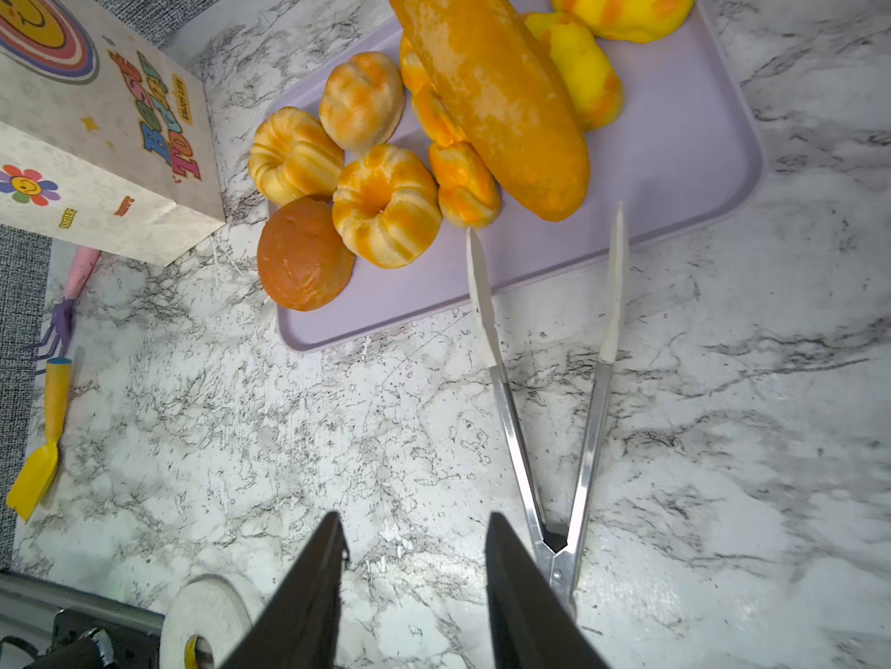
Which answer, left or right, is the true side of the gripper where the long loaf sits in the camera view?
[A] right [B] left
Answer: [A] right
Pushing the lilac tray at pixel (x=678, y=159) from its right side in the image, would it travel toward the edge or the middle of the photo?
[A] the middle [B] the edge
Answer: [A] the middle
